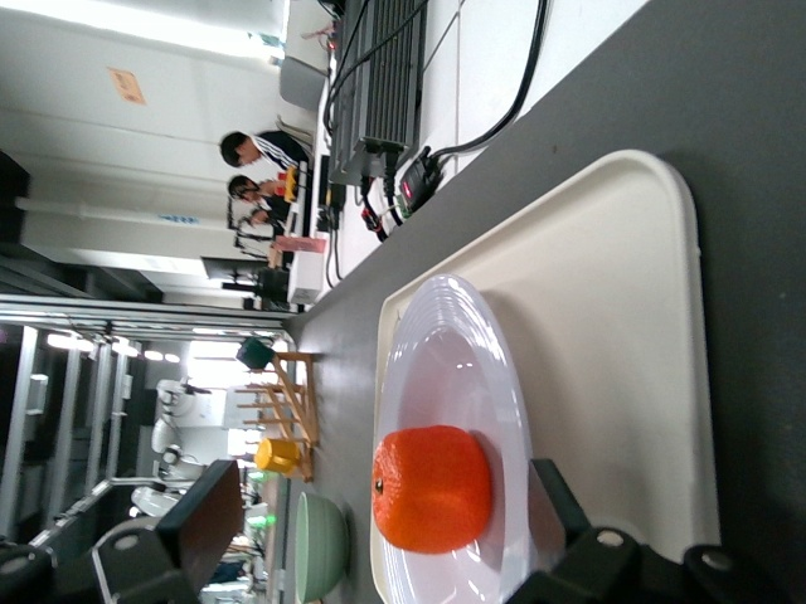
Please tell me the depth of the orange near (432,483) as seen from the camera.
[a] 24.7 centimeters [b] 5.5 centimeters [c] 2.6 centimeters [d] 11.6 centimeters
a
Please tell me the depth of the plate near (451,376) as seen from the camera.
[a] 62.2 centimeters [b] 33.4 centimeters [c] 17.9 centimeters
b
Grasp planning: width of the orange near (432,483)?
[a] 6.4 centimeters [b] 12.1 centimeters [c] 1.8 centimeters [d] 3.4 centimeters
a
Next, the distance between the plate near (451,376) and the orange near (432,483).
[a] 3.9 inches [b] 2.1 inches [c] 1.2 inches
a
